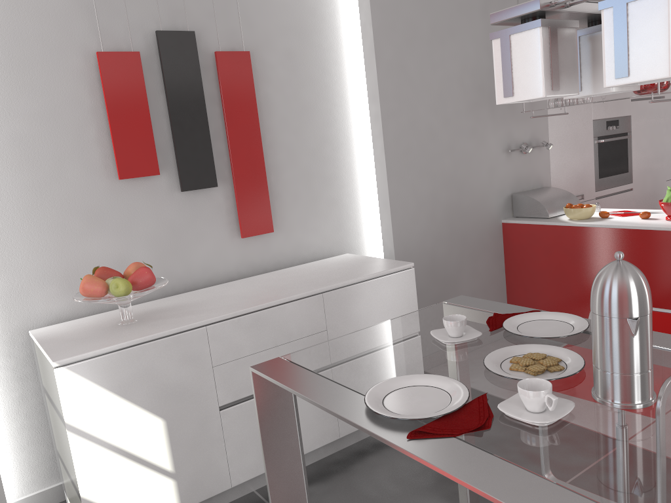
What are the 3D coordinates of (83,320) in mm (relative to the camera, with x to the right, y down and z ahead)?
(-1172, 321, 2702)

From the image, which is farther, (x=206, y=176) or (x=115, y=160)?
(x=206, y=176)

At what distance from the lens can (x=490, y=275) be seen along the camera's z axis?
4212 mm

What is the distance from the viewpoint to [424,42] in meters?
3.68

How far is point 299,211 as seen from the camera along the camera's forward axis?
3.49 meters

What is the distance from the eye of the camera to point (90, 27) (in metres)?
2.75

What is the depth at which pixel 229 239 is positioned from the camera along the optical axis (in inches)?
128

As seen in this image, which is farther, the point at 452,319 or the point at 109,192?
the point at 109,192

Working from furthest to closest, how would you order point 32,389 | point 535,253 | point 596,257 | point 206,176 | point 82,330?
1. point 535,253
2. point 596,257
3. point 206,176
4. point 32,389
5. point 82,330

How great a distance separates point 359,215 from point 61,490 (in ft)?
7.33

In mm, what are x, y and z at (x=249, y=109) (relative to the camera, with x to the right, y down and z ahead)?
(-469, -778, 3185)

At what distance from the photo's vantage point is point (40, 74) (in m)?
2.64

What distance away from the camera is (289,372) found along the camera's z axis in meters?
1.44

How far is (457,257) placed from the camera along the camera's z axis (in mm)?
3999

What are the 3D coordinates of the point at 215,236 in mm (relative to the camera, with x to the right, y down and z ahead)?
(-660, -85, 3191)

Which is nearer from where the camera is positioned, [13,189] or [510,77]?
[510,77]

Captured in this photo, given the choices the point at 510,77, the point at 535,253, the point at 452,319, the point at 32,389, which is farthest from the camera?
the point at 535,253

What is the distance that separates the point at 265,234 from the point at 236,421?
3.81 ft

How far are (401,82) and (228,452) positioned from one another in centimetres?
236

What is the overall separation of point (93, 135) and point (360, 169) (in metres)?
1.62

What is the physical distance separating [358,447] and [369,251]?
4.28ft

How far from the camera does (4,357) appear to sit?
8.69 ft

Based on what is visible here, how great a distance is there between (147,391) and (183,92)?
151cm
